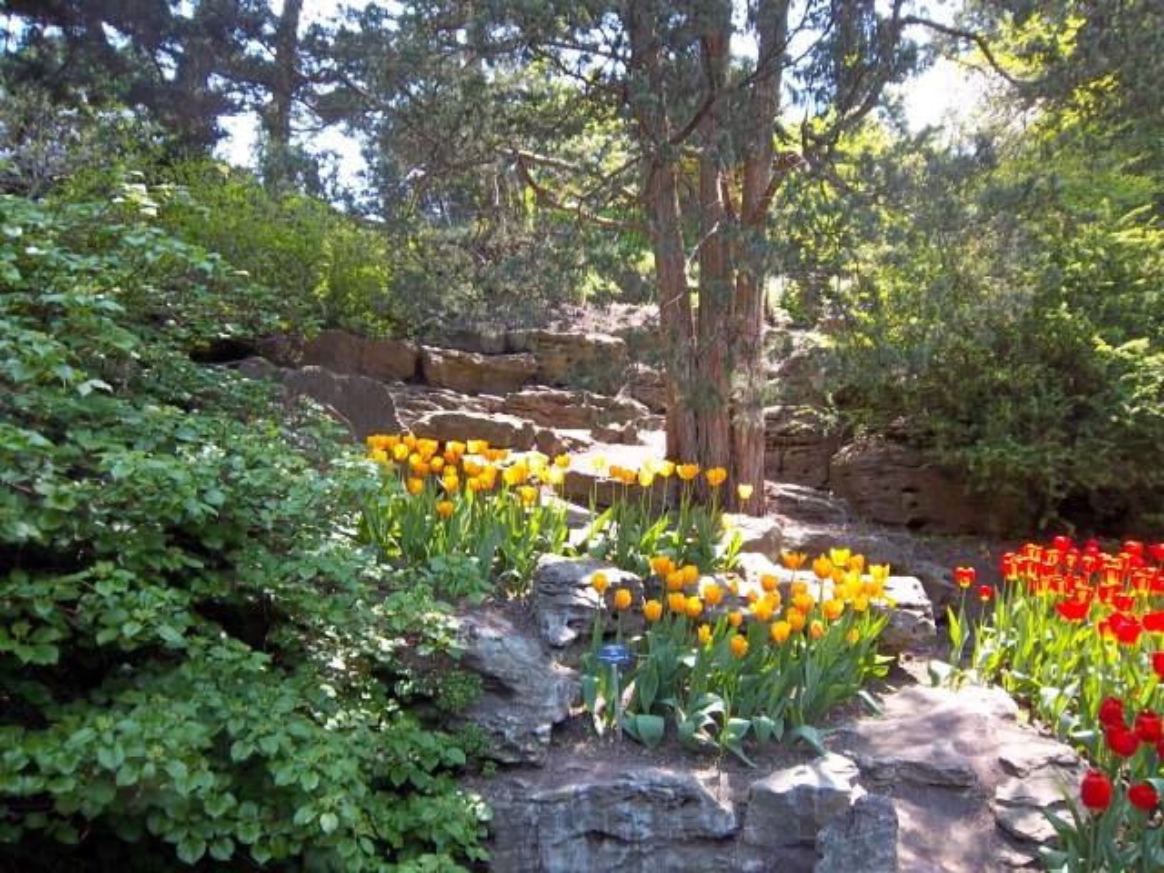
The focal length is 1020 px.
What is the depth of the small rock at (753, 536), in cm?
638.7
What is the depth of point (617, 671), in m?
4.176
